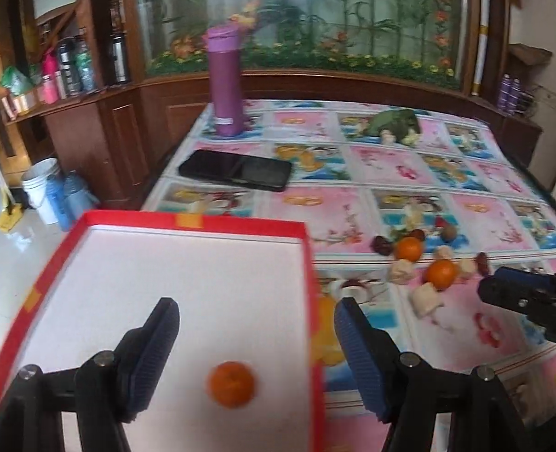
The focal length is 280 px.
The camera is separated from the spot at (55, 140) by 1205 mm.
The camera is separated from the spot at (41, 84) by 1088 mm.
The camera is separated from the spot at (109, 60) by 1140 mm.
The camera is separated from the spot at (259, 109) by 622 mm.
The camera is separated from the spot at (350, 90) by 1213 mm.
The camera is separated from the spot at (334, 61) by 1211 mm.
